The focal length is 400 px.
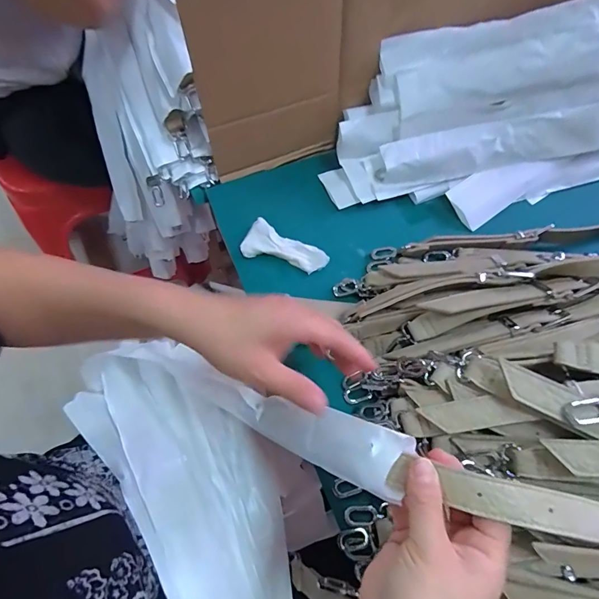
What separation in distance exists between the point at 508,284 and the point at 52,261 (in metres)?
0.39

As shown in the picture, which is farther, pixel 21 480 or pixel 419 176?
pixel 419 176

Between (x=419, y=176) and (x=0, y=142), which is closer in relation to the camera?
(x=419, y=176)

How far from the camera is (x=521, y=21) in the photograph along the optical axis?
0.46m

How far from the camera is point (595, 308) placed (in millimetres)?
362

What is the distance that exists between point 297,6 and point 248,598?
0.57 meters

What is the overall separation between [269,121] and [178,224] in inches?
8.94

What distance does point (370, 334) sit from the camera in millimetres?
402

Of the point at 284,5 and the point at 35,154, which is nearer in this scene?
the point at 284,5

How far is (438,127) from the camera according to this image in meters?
0.47

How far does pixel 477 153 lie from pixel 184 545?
0.54 metres

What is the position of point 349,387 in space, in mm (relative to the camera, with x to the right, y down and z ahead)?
(50, 89, 392)

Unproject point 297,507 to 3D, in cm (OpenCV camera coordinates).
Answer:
(-0.3, 25.2, 47.1)

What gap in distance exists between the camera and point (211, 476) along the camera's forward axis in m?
0.43

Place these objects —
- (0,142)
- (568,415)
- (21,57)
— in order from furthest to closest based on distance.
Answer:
1. (0,142)
2. (21,57)
3. (568,415)

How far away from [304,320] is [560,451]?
200mm

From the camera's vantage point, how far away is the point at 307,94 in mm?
475

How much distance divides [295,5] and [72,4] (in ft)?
1.11

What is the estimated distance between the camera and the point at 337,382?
1.312 feet

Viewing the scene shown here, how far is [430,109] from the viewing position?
1.522ft

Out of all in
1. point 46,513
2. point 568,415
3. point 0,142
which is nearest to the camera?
point 46,513

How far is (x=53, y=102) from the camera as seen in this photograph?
68.0 cm

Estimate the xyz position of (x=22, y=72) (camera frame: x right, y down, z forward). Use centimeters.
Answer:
(-43.0, -35.2, 62.2)
